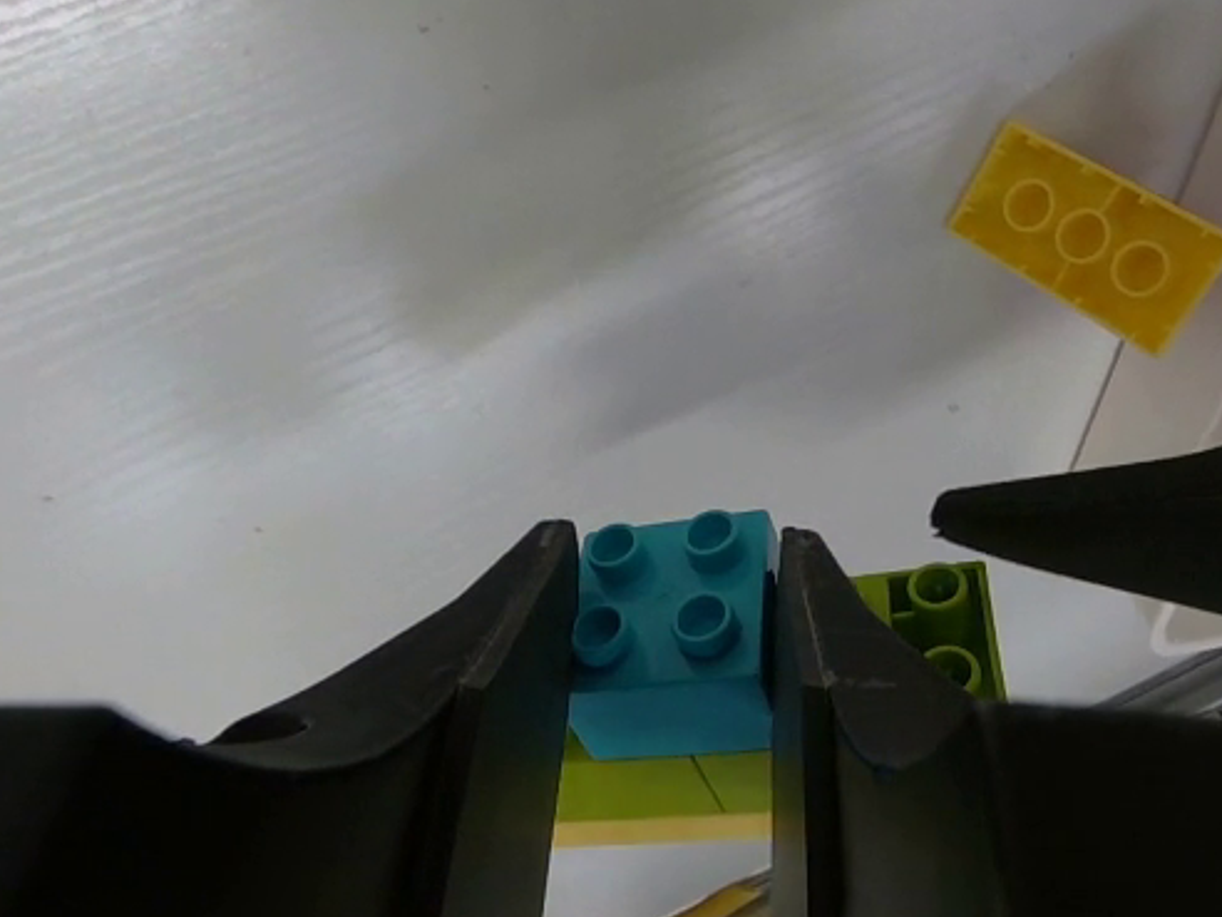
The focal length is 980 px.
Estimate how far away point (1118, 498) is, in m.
0.14
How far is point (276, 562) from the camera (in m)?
0.25
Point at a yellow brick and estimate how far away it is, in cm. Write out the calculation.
Location: (1099, 239)
Edges: (981, 170), (1199, 299)
Size in the image = √((1199 − 981)² + (299 − 170)²) = 253 px
Actual size ≈ 6.2 cm
Distance from the camera = focal length × actual size / size in the image = 980 × 6.2 / 253 = 24.0 cm
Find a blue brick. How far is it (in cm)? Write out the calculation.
Location: (666, 642)
Edges: (669, 754), (677, 523)
Size in the image = √((677 − 669)² + (754 − 523)²) = 231 px
Actual size ≈ 3.4 cm
Distance from the camera = focal length × actual size / size in the image = 980 × 3.4 / 231 = 14.4 cm
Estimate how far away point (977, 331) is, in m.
0.28
